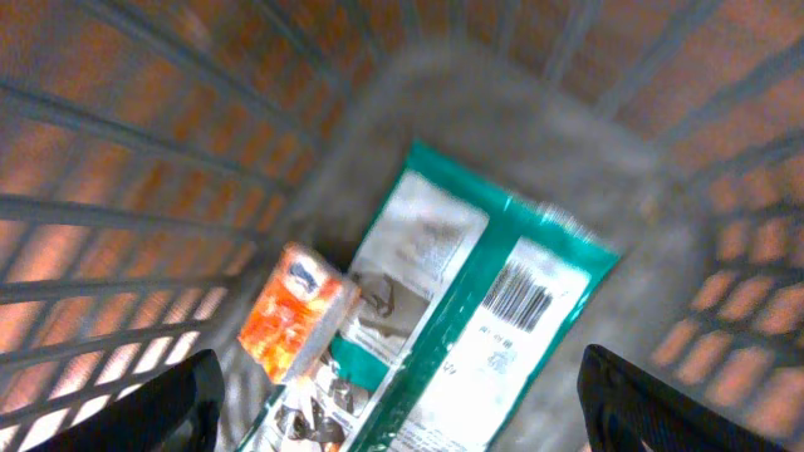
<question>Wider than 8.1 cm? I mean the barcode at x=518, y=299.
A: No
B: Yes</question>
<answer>A</answer>
